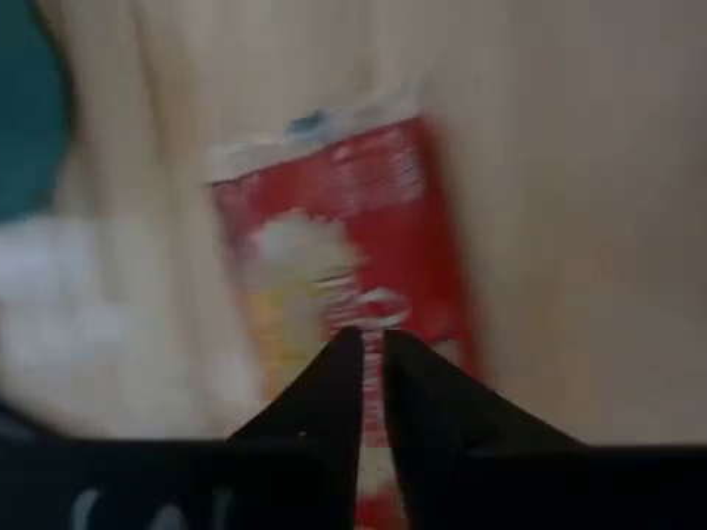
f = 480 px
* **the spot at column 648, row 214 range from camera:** 138 millimeters.
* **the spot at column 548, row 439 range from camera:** 61 millimeters.
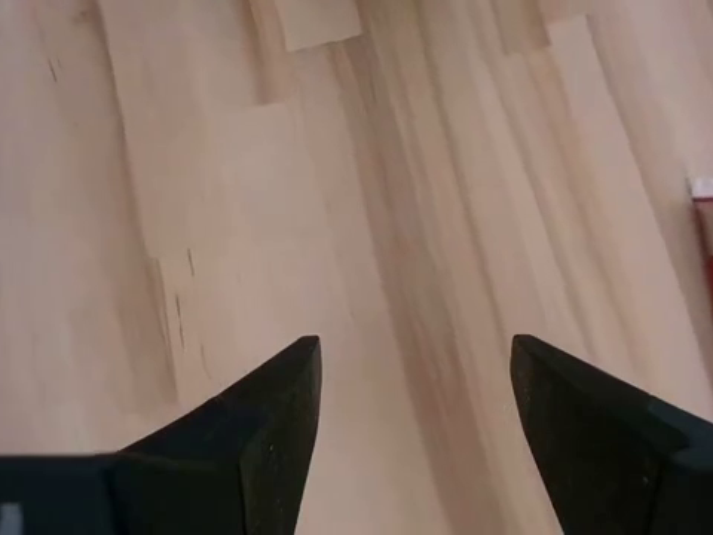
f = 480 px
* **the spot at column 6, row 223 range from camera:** 252 millimeters.
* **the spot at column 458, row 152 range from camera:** 246 millimeters.
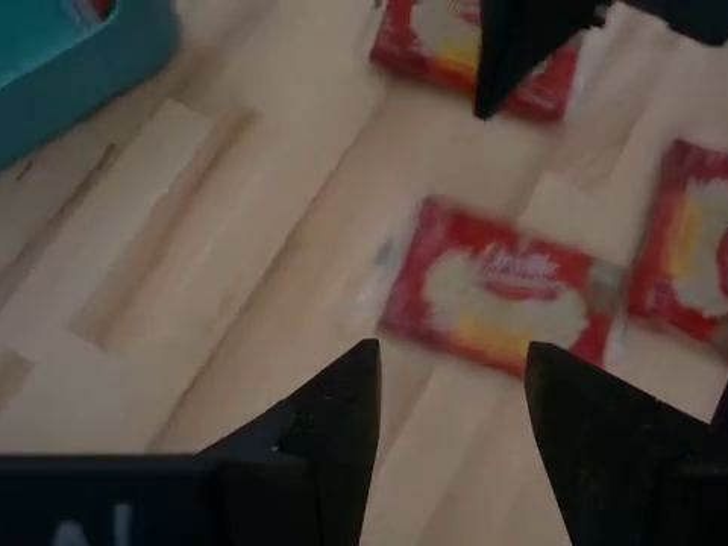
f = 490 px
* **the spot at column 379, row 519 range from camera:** 328 millimeters.
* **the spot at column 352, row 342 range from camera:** 351 millimeters.
